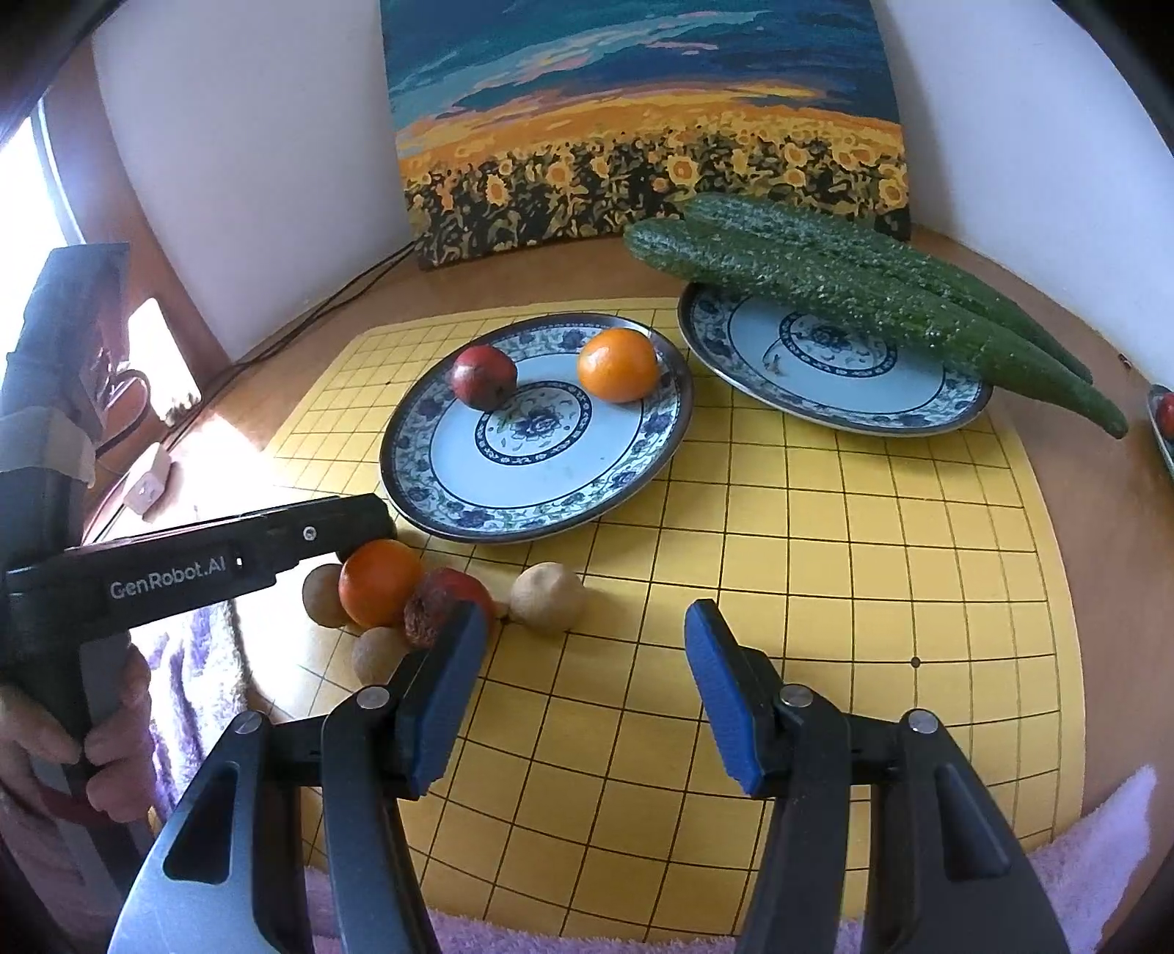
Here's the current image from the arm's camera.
**Question:** What would you say the width of the orange fruit at [617, 362] is? Use centimeters. A rough figure will do. Just the number.
**Answer:** 4

**Question:** Need the closer of the blue-and-white patterned plate at [532, 468] and the sunflower painting to the camera.
**Answer:** blue-and-white patterned plate

**Question:** Tell which is farther away: the yellow grid board or the orange fruit at [617, 362].
**Answer:** orange fruit

**Question:** Distance from the orange fruit at [617, 362] to the yellow grid board at [585, 809]? Use centimeters. A rough figure will do. Just the number.
**Answer:** 17

